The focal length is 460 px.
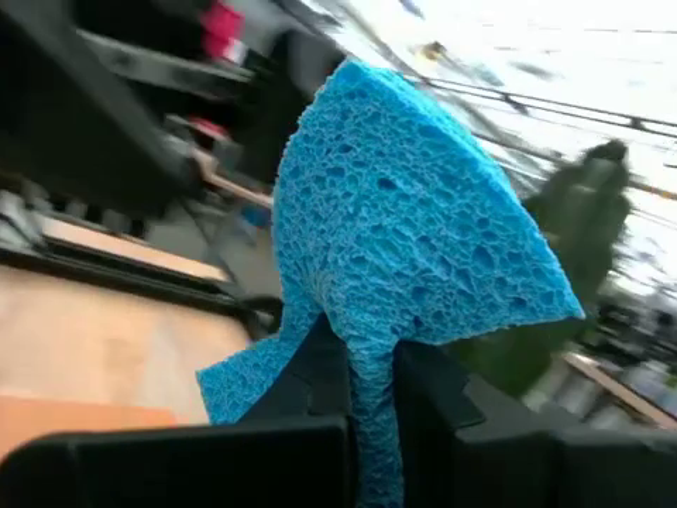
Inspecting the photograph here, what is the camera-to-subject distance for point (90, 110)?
90 millimetres

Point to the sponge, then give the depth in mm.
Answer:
(346, 332), 90 mm

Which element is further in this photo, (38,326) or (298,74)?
(38,326)

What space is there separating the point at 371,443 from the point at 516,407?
0.031 metres

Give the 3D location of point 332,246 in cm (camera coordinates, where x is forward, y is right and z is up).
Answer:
(9.6, -0.1, 0.2)

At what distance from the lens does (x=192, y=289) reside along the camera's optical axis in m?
0.647

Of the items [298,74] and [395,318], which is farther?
[298,74]

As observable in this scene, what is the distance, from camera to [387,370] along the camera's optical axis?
0.282 feet

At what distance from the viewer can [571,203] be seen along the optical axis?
24.5 cm

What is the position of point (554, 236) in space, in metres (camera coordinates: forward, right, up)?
(0.244, 0.115, 0.009)

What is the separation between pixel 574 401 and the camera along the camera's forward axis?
7.991 ft

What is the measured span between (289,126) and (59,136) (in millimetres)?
86

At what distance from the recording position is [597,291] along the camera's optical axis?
0.814 ft

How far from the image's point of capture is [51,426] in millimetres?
264

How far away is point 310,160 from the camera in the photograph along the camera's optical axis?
10.1 centimetres

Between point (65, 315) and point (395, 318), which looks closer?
point (395, 318)

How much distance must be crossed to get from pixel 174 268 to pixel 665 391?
2341 millimetres

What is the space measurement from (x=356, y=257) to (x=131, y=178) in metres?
0.048
